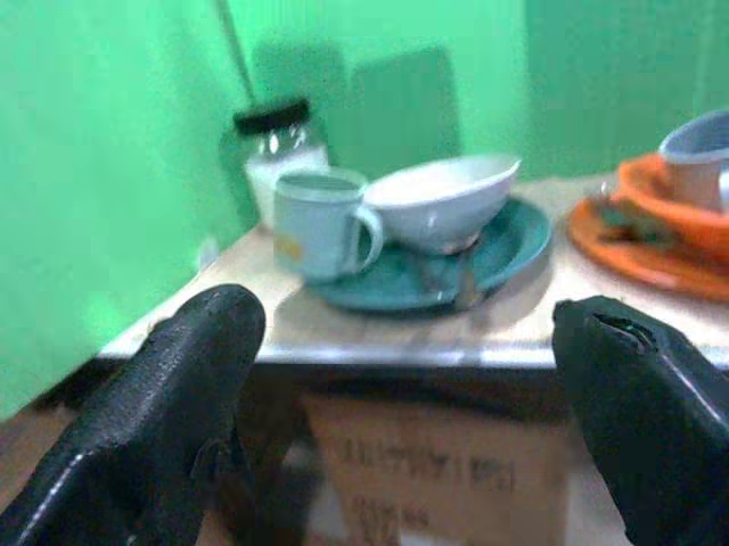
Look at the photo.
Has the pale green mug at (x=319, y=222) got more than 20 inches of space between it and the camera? no
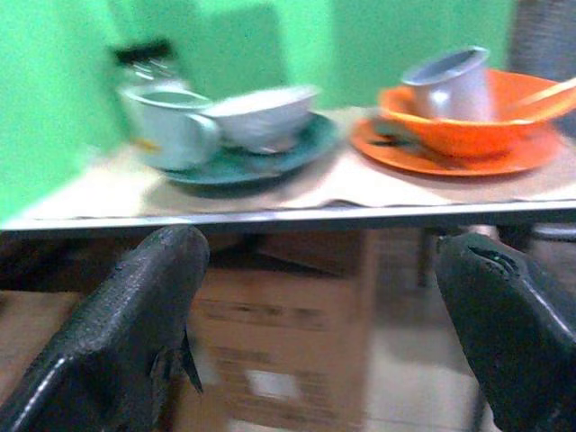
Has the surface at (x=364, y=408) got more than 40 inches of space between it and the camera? no
